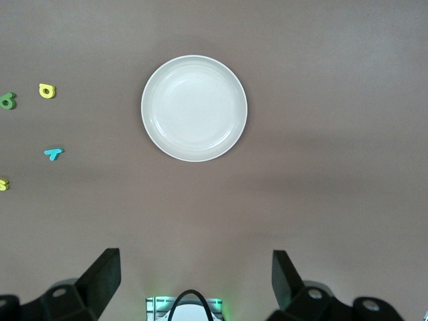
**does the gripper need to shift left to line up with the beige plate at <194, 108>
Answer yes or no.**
Yes.

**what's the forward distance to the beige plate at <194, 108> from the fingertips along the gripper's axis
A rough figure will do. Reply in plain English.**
The forward distance from the fingertips along the gripper's pointing direction to the beige plate at <194, 108> is 35 centimetres.

